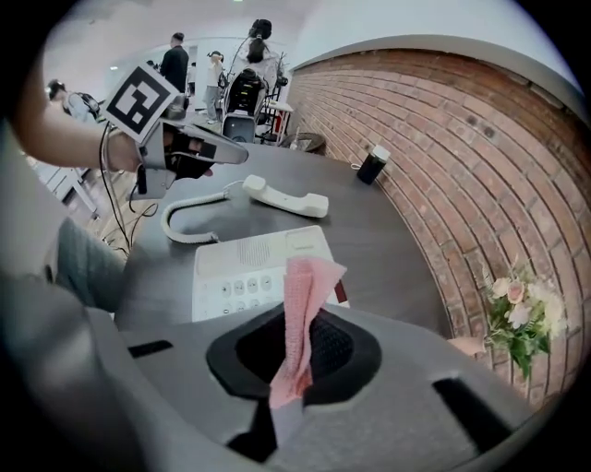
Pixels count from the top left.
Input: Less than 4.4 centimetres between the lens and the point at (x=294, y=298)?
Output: No.
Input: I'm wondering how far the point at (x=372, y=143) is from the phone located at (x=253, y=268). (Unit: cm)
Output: Around 82.1 centimetres.
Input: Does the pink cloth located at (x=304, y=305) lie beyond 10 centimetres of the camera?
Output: No.
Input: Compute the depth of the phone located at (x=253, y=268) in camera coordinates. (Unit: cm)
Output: Around 18.7 centimetres.
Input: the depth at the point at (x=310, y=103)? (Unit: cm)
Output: Around 139.1 centimetres.
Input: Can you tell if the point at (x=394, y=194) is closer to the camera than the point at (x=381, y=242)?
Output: No.
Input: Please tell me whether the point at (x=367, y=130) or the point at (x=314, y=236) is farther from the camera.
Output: The point at (x=367, y=130).
